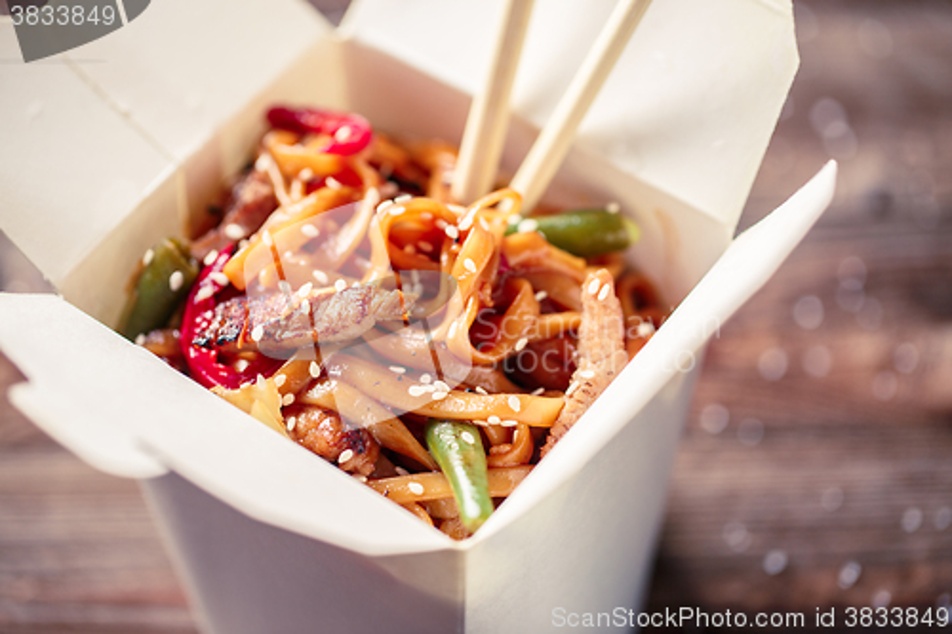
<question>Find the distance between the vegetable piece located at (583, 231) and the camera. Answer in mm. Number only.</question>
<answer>214</answer>
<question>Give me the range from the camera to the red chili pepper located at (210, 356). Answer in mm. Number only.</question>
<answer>186</answer>
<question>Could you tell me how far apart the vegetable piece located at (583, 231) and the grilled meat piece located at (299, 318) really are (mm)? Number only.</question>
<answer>68</answer>
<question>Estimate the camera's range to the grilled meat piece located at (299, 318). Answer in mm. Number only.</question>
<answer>178</answer>
